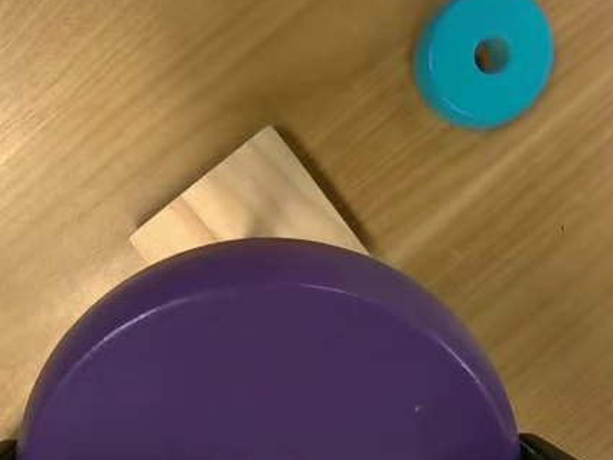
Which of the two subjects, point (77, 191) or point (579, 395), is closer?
point (77, 191)

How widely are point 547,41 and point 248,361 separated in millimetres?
248

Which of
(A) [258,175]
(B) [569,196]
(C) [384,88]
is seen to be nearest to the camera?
(A) [258,175]

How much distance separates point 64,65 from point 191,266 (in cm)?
22.0

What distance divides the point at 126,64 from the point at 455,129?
162mm

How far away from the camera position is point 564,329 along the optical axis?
312 millimetres

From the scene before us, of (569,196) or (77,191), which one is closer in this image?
(77,191)

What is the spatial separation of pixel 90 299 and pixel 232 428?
221 mm

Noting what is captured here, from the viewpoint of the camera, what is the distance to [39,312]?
0.888ft

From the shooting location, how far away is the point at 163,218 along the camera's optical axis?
25.4cm

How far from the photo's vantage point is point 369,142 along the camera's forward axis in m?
0.283

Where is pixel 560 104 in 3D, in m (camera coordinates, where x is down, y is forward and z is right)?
(-0.062, 0.295, 0.125)

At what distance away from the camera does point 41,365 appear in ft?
0.897

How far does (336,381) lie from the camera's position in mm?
76

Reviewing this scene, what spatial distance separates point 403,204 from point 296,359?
8.78 inches

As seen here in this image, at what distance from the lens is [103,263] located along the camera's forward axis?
0.893 feet

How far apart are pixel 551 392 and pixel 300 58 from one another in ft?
0.735

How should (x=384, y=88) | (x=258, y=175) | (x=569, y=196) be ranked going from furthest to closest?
(x=569, y=196) > (x=384, y=88) > (x=258, y=175)

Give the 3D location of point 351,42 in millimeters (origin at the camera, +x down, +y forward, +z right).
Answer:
(-89, 276, 21)

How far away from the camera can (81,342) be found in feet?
0.243

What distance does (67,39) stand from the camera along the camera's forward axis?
0.256 m

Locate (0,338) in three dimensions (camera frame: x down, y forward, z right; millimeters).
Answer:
(54, 269, -155)

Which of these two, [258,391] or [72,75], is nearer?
[258,391]
